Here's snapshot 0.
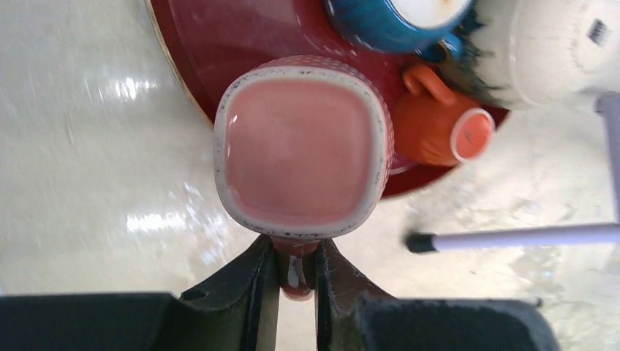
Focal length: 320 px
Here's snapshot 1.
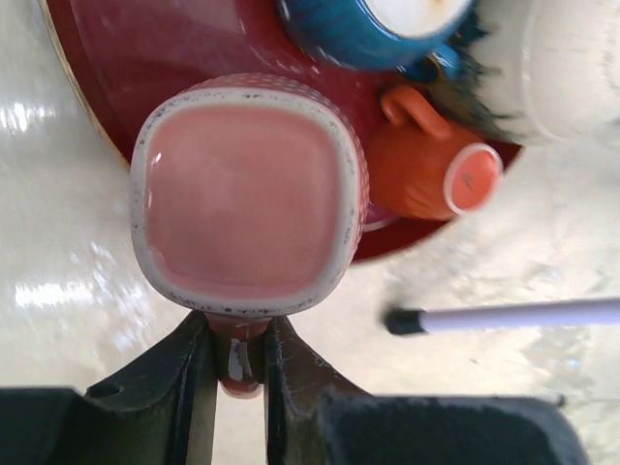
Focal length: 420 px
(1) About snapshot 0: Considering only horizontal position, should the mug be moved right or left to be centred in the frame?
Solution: left
